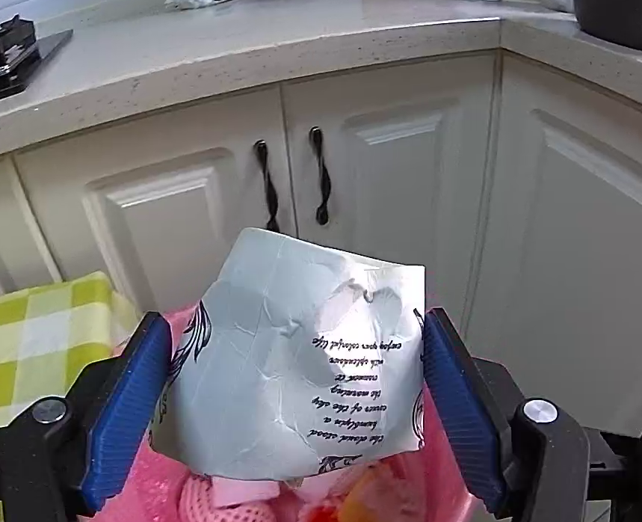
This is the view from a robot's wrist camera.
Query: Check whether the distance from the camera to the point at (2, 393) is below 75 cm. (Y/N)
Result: Y
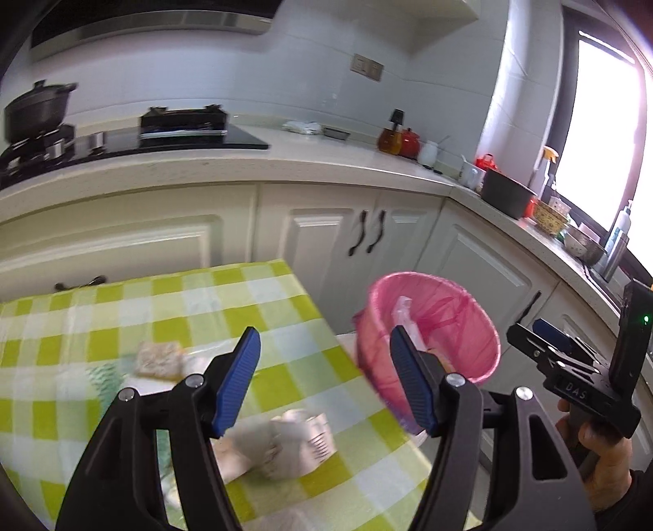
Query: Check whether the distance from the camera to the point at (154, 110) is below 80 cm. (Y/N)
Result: Y
